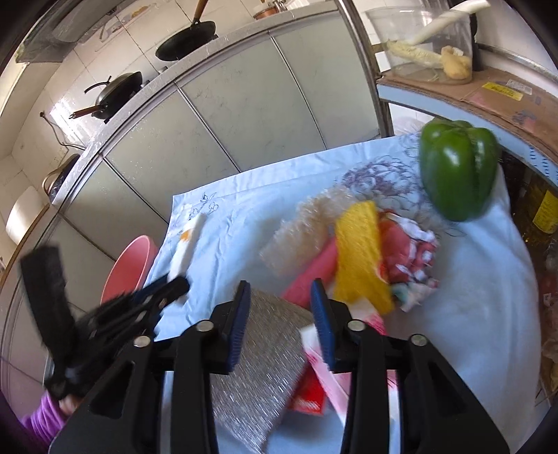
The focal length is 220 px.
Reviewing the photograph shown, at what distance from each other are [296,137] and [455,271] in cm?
85.7

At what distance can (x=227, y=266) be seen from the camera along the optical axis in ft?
0.83

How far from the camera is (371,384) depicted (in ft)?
0.15

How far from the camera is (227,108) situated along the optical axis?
0.69m

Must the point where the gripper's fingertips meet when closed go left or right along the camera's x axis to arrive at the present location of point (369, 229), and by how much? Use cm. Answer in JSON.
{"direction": "right", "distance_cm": 5.7}

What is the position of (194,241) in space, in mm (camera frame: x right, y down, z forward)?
(-88, 12, 209)

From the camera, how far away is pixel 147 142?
2.106 ft

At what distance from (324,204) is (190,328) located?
14.1 cm

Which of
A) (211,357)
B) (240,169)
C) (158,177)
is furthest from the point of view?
(240,169)

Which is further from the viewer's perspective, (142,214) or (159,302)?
(142,214)

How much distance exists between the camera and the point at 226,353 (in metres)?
0.07

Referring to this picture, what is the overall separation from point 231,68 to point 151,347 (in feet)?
2.74

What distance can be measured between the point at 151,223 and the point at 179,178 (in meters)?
0.25

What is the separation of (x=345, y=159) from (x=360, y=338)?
0.24 m

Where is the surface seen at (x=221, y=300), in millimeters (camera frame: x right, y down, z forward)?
(-66, 79, 226)

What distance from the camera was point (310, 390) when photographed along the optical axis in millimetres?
115

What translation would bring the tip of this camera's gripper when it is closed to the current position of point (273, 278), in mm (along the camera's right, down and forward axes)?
(-8, 13, 86)

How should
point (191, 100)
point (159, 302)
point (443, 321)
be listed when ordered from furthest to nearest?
point (191, 100) > point (159, 302) > point (443, 321)

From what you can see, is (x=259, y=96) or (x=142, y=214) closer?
(x=259, y=96)

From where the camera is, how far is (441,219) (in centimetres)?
16.3

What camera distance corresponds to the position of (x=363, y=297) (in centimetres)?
12.3

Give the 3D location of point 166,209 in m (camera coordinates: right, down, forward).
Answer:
(-0.489, -0.087, 0.835)

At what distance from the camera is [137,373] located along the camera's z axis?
46mm

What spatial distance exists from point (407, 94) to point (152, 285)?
1.631ft

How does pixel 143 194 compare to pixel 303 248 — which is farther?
pixel 143 194

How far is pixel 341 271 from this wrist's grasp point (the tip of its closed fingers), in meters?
0.06

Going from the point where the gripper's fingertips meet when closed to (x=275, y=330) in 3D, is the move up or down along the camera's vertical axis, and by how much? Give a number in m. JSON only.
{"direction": "down", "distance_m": 0.038}
